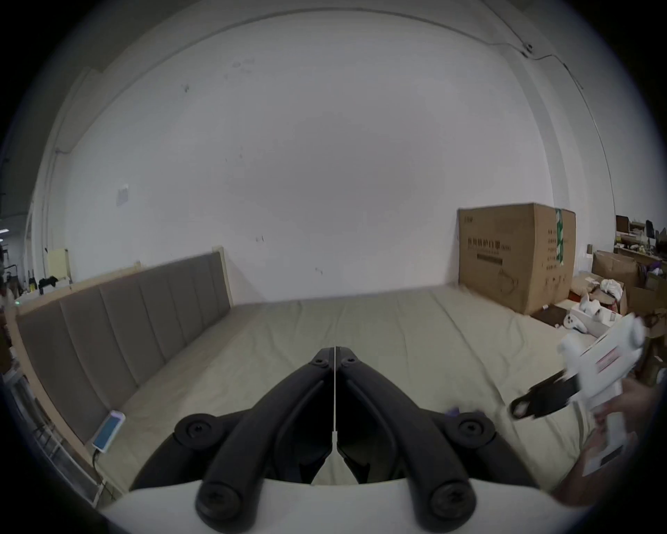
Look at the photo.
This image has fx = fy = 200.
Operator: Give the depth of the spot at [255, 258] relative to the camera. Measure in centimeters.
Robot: approx. 112.4cm
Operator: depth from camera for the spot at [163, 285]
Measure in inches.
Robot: approx. 22.5in
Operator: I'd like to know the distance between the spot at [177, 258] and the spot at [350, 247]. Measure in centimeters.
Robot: approx. 119.8cm
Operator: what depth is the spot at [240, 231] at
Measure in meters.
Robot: approx. 1.093m
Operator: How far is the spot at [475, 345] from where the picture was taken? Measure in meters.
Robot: approx. 0.505m
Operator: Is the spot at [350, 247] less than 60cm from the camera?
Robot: no
